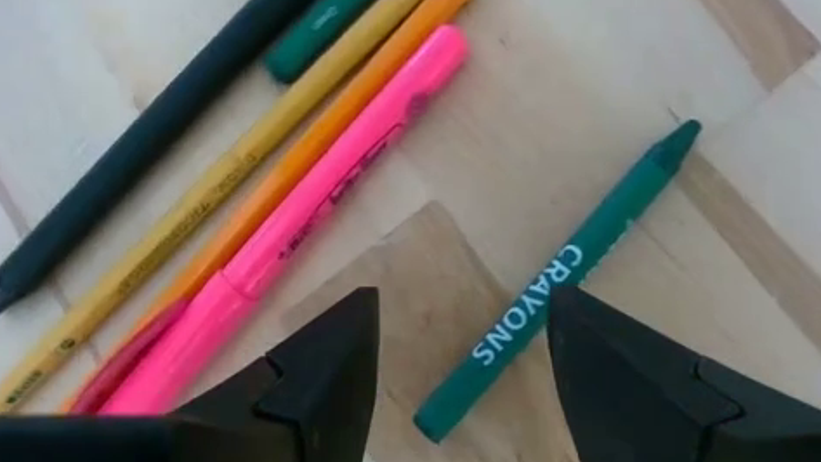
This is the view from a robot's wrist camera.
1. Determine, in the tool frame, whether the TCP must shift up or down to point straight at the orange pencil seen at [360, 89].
Go up.
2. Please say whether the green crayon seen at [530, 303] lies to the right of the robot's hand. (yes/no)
yes
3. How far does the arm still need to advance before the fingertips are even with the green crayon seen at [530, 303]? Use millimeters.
8 mm from the fingertips.
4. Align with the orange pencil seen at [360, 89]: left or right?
From what I can see, left.
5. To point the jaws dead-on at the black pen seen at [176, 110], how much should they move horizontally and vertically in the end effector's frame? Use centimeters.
It's 6.9 cm left and 3.3 cm up.
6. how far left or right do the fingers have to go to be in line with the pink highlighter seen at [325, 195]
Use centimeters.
Looks like 3.1 cm left.
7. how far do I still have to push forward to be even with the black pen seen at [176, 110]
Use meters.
0.040 m forward.
